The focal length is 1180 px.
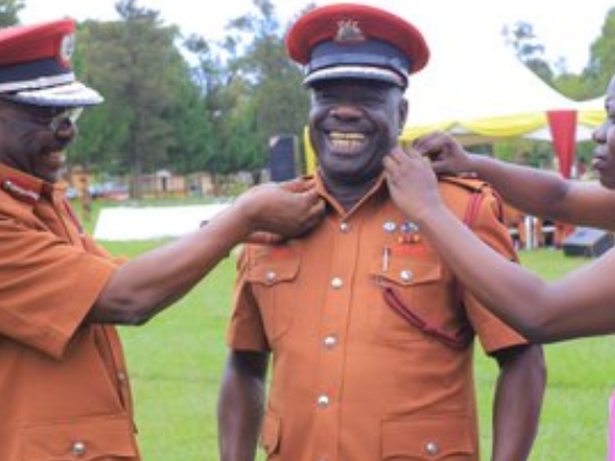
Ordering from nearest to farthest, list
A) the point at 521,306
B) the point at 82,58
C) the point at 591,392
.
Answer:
the point at 521,306 → the point at 591,392 → the point at 82,58

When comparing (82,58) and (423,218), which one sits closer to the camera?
(423,218)

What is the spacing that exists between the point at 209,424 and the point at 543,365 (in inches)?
185

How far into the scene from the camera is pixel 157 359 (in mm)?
9899

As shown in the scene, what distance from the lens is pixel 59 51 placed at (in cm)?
323

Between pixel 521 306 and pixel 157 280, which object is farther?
pixel 157 280

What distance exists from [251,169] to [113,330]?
6956 cm

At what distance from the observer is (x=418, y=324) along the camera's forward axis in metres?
2.93

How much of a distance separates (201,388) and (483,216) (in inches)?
233

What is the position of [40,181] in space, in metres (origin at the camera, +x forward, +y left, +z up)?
(3.21, 0.72, 0.13)

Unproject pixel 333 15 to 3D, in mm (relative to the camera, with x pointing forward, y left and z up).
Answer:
(3058, -67, 558)

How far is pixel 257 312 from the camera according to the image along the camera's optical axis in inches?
127

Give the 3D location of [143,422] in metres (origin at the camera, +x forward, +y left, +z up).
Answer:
(7.54, 1.05, -1.23)

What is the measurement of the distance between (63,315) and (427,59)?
1177 millimetres

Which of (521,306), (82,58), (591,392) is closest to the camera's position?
(521,306)

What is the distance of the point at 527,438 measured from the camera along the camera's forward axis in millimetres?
2917

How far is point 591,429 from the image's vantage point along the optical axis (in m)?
7.03

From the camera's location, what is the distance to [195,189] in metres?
74.7

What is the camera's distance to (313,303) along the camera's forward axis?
3049 millimetres

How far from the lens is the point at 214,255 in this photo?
302 cm

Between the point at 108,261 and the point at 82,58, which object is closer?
the point at 108,261

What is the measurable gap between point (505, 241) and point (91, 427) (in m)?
1.18

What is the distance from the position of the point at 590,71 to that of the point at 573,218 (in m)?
72.5
